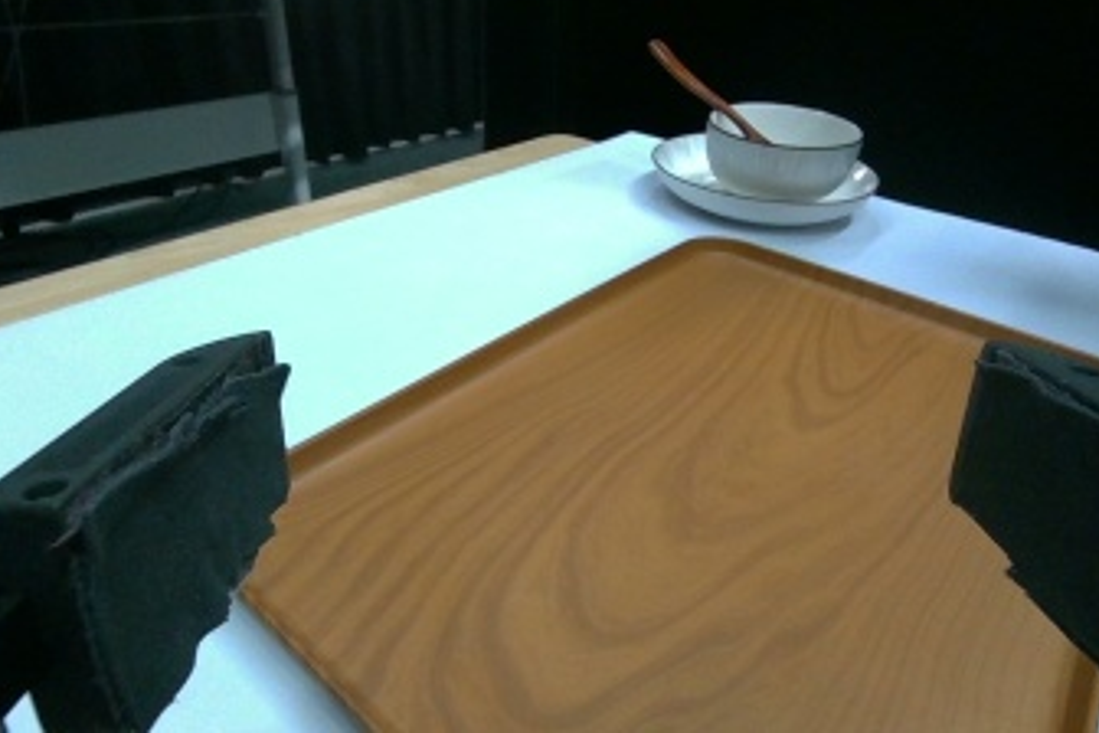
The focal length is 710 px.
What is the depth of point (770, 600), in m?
0.24
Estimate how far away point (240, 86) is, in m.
2.07
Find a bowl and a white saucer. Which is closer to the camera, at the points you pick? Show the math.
Bowl: pixel (796, 168), depth ≈ 50.1 cm
White saucer: pixel (681, 155), depth ≈ 60.0 cm
Compare the depths: 50.1 < 60.0
Answer: bowl
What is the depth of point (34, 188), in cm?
153.8
